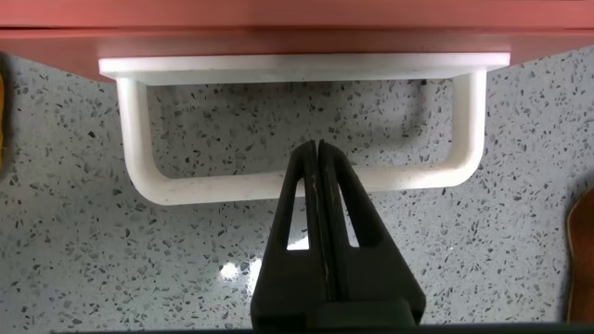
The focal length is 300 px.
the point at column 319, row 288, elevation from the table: 95 millimetres
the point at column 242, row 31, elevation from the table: 79 millimetres
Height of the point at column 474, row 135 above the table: 44 millimetres
